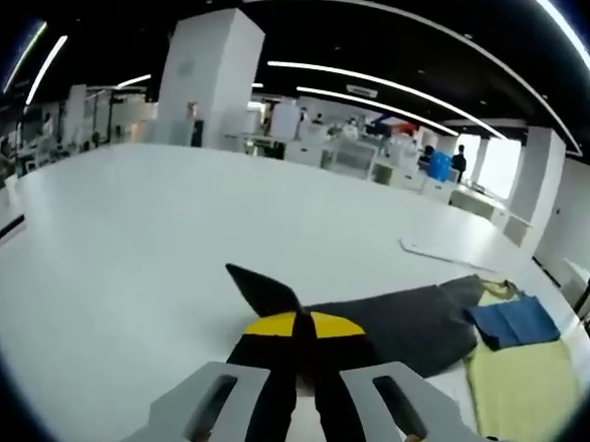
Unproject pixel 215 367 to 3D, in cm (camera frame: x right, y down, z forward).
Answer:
(-3.0, 5.5, 6.2)

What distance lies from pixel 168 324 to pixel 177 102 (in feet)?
8.819

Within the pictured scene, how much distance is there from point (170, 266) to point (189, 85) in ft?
8.350

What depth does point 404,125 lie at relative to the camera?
5.637 metres

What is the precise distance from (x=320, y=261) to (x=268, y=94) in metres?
6.580

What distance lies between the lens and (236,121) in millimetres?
2161

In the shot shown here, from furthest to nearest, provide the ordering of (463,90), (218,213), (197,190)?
(463,90) → (197,190) → (218,213)

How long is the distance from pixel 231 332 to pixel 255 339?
11.0cm

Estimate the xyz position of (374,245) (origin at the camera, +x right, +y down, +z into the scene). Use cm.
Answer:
(14.9, 4.6, 38.1)

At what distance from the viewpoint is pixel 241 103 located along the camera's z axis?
8.189 ft

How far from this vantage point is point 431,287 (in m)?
0.274

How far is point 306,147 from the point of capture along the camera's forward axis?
2.063m

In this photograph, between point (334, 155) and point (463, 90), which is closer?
point (334, 155)

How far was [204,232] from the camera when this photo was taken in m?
0.329

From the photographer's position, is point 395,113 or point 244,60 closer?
point 244,60

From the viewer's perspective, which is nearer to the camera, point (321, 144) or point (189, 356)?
point (189, 356)

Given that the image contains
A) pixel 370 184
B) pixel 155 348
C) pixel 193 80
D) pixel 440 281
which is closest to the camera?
pixel 155 348

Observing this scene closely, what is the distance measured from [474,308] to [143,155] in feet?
4.416

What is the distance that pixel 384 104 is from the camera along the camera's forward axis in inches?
213.25

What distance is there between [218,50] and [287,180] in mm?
2168

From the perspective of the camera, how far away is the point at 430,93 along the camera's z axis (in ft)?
11.768

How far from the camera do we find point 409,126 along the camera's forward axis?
18.348 feet

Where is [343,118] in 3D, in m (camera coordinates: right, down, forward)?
(1.459, -3.180, 5.927)
